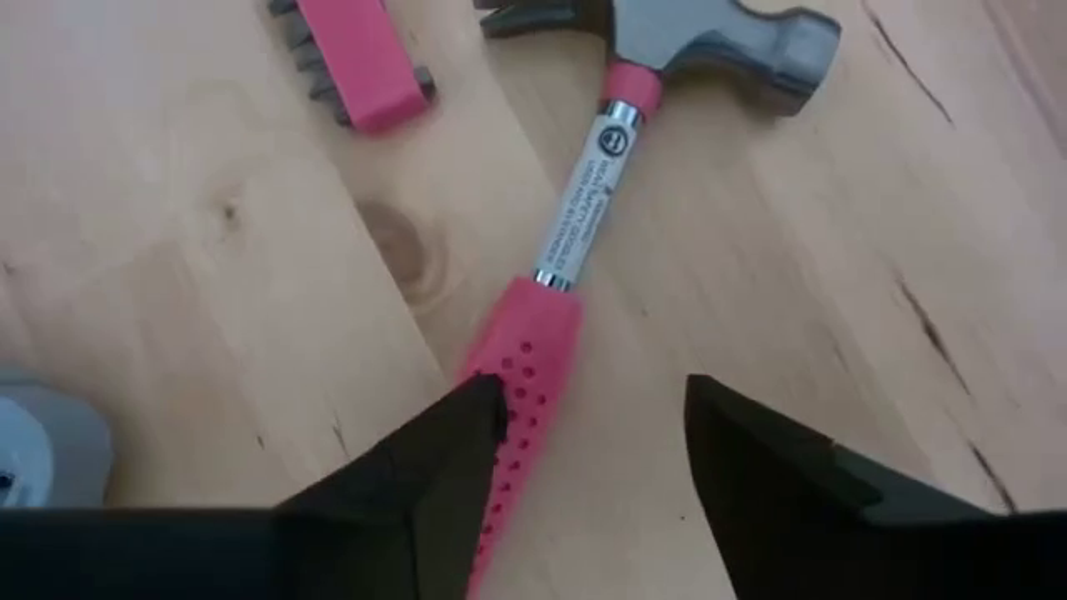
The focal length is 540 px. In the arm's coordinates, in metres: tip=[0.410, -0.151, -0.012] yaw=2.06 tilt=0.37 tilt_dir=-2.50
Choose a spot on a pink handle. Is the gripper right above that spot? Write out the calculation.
Pink handle: at (524, 349)
Going straight down, the gripper lands at: (589, 394)
Offset right in the picture ≈ -0.012 m
Offset up in the picture ≈ 0.010 m
Picture right, in the arm's axes = (cos(yaw), sin(yaw)) = (cos(2.06), sin(2.06)) = (-0.470, 0.883)
Picture up, in the arm's axes = (-sin(yaw), cos(yaw)) = (-0.883, -0.470)
Move = offset right × picture right + offset up × picture up = -0.012 × (-0.470, 0.883) + 0.010 × (-0.883, -0.470) = (-0.003, -0.015) m
New position = tip + move = (0.410, -0.151) + (-0.003, -0.015) = (0.407, -0.166) m
Distance to move = √((-0.003)² + (-0.015)²) = 0.015 m
Lined up (within 0.02 m)? 0.015 < 0.02, so yes
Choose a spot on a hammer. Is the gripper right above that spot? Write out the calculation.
Hammer: at (669, 35)
Going straight down, the gripper lands at: (589, 394)
Offset right in the picture ≈ 0.014 m
Offset up in the picture ≈ 0.066 m
Picture right, in the arm's axes = (cos(yaw), sin(yaw)) = (cos(2.06), sin(2.06)) = (-0.470, 0.883)
Picture up, in the arm's axes = (-sin(yaw), cos(yaw)) = (-0.883, -0.470)
Move = offset right × picture right + offset up × picture up = 0.014 × (-0.470, 0.883) + 0.066 × (-0.883, -0.470) = (-0.065, -0.019) m
New position = tip + move = (0.410, -0.151) + (-0.065, -0.019) = (0.345, -0.170) m
Distance to move = √((-0.065)² + (-0.019)²) = 0.068 m
Lined up (within 0.02 m)? 0.068 ≥ 0.02, so no
